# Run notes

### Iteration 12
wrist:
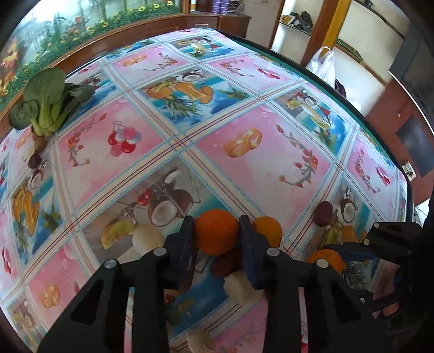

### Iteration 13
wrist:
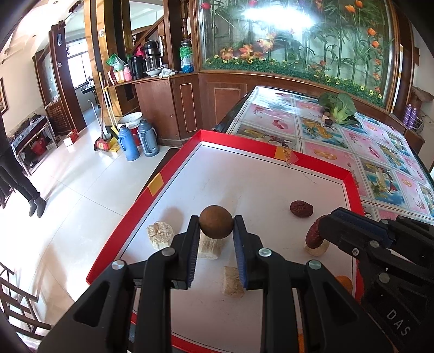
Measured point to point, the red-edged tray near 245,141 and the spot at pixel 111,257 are 23 centimeters apart.
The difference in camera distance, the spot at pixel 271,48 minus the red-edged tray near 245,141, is 67 centimeters.
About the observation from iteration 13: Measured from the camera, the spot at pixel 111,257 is 12 centimeters away.
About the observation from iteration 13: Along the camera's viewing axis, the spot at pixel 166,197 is 19 centimeters out.
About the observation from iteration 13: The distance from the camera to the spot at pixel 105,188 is 124 centimeters.
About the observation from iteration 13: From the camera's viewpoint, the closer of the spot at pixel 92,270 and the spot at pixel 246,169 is the spot at pixel 92,270.
